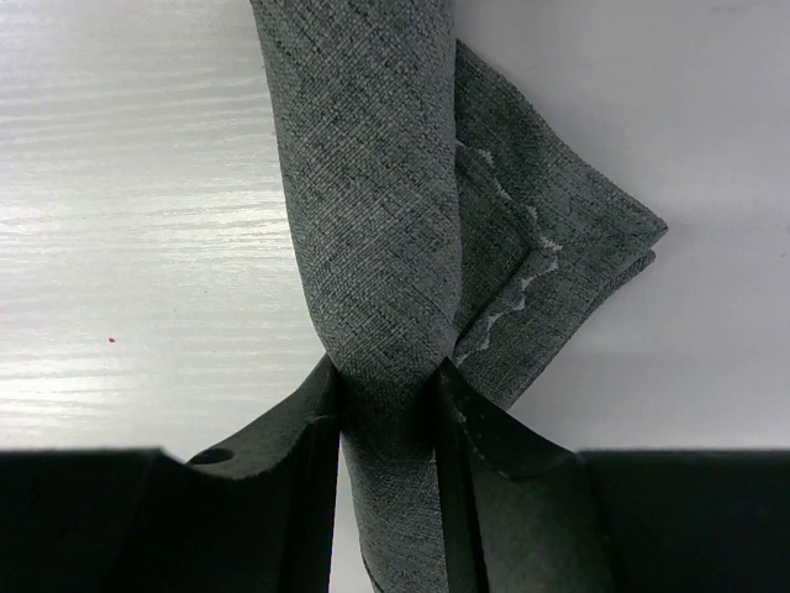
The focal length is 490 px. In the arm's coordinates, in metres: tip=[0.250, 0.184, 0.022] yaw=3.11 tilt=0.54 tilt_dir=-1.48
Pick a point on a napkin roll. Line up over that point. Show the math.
Napkin roll: pixel (372, 247)
Going straight down, the gripper lands at: (383, 359)
Gap right in the picture ≈ 0.000 m
Gap up in the picture ≈ 0.041 m
Picture right, in the arm's axes = (cos(yaw), sin(yaw)) = (cos(3.11), sin(3.11)) = (-1.000, 0.032)
Picture up, in the arm's axes = (-sin(yaw), cos(yaw)) = (-0.032, -1.000)
Move = gap right × picture right + gap up × picture up = 0.000 × (-1.000, 0.032) + 0.041 × (-0.032, -1.000) = (-0.001, -0.041) m
Goal = tip + move = (0.250, 0.184) + (-0.001, -0.041) = (0.249, 0.143) m
Length of the move = √((-0.001)² + (-0.041)²) = 0.041 m
Lined up before moving (within 0.02 m)? 0.041 ≥ 0.02, so no
